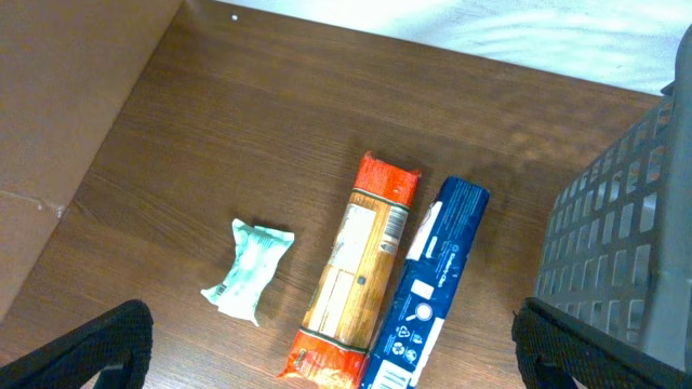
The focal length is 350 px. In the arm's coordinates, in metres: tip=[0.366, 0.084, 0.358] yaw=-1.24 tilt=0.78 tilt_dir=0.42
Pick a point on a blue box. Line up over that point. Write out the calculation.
Blue box: pixel (440, 246)
Where the gripper would land: (369, 313)
Offset right in the picture ≈ 0.080 m
Offset up in the picture ≈ 0.071 m
Picture right, in the arm's axes = (cos(yaw), sin(yaw)) = (cos(-1.24), sin(-1.24)) = (0.325, -0.946)
Picture up, in the arm's axes = (-sin(yaw), cos(yaw)) = (0.946, 0.325)
Move = offset right × picture right + offset up × picture up = 0.080 × (0.325, -0.946) + 0.071 × (0.946, 0.325) = (0.093, -0.053) m
Goal = tip + move = (0.366, 0.084) + (0.093, -0.053) = (0.459, 0.031) m
Distance to move = √(0.093² + (-0.053)²) = 0.107 m
Lined up to begin with (within 0.02 m)? 0.107 ≥ 0.02, so no
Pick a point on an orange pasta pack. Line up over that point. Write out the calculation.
Orange pasta pack: pixel (328, 351)
Where the gripper would land: (369, 313)
Offset right in the picture ≈ -0.048 m
Offset up in the picture ≈ -0.043 m
Picture right, in the arm's axes = (cos(yaw), sin(yaw)) = (cos(-1.24), sin(-1.24)) = (0.325, -0.946)
Picture up, in the arm's axes = (-sin(yaw), cos(yaw)) = (0.946, 0.325)
Move = offset right × picture right + offset up × picture up = -0.048 × (0.325, -0.946) + (-0.043) × (0.946, 0.325) = (-0.056, 0.031) m
Goal = tip + move = (0.366, 0.084) + (-0.056, 0.031) = (0.310, 0.115) m
Distance to move = √((-0.056)² + 0.031²) = 0.064 m
Lined up to begin with (within 0.02 m)? 0.064 ≥ 0.02, so no
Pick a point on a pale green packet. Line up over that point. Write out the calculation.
Pale green packet: pixel (263, 243)
Where the gripper would land: (369, 313)
Offset right in the picture ≈ -0.136 m
Offset up in the picture ≈ 0.083 m
Picture right, in the arm's axes = (cos(yaw), sin(yaw)) = (cos(-1.24), sin(-1.24)) = (0.325, -0.946)
Picture up, in the arm's axes = (-sin(yaw), cos(yaw)) = (0.946, 0.325)
Move = offset right × picture right + offset up × picture up = -0.136 × (0.325, -0.946) + 0.083 × (0.946, 0.325) = (0.034, 0.156) m
Goal = tip + move = (0.366, 0.084) + (0.034, 0.156) = (0.400, 0.240) m
Distance to move = √(0.034² + 0.156²) = 0.160 m
Lined up to begin with (within 0.02 m)? 0.160 ≥ 0.02, so no
